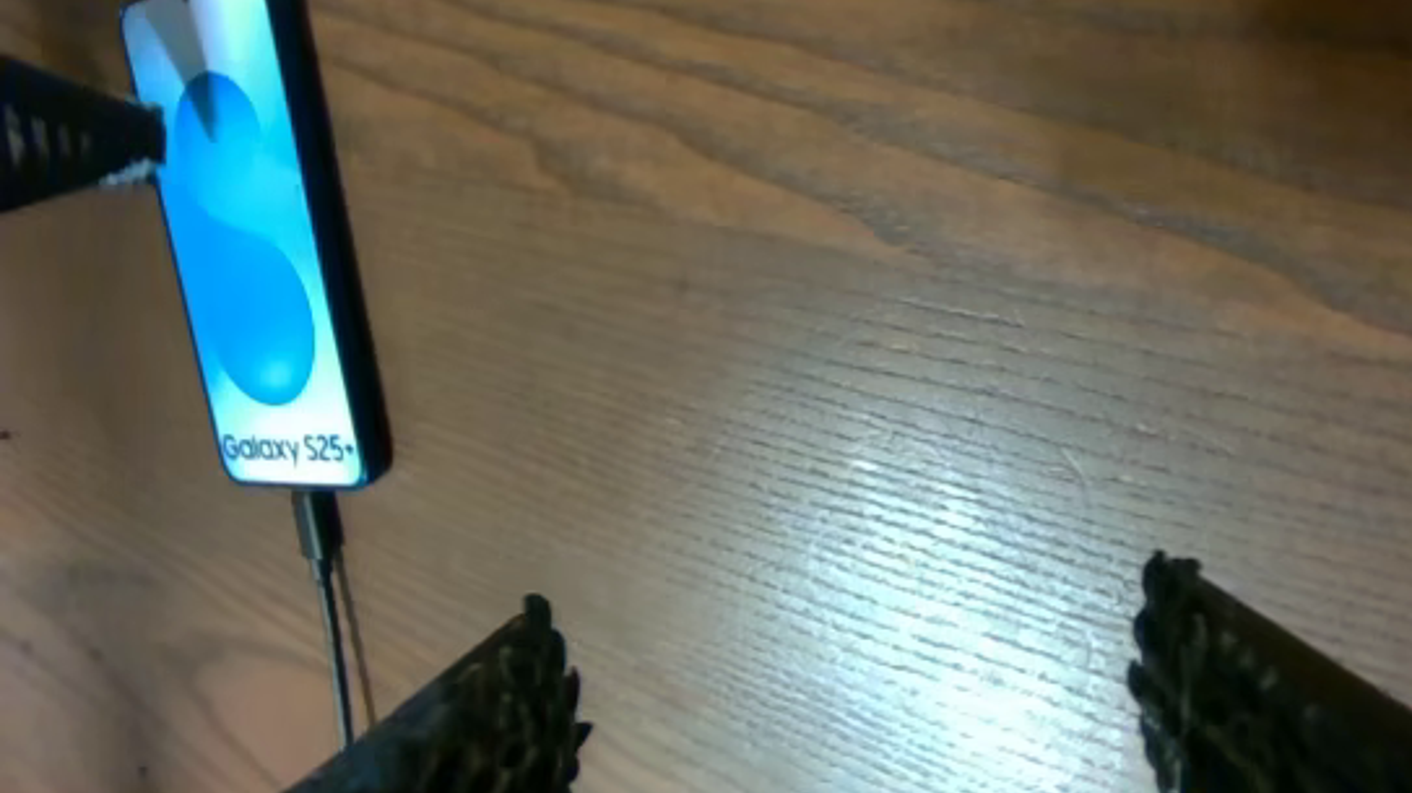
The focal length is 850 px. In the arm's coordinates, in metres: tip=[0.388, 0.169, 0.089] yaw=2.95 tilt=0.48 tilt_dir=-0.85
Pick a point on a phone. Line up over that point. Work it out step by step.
Phone: pixel (217, 35)
Going straight down, the gripper lands at: (997, 461)
Gap right in the image: about -0.225 m
Gap up in the image: about 0.106 m
Image right, in the arm's axes = (cos(yaw), sin(yaw)) = (cos(2.95), sin(2.95)) = (-0.982, 0.190)
Image up, in the arm's axes = (-sin(yaw), cos(yaw)) = (-0.190, -0.982)
Move = gap right * image right + gap up * image up = -0.225 * (-0.982, 0.190) + 0.106 * (-0.190, -0.982) = (0.201, -0.147) m
Target = tip + move = (0.388, 0.169) + (0.201, -0.147) = (0.589, 0.022) m
Length of the move = sqrt(0.201^2 + (-0.147)^2) = 0.249 m
Lined up before the move (within 0.02 m)? 0.249 >= 0.02, so no
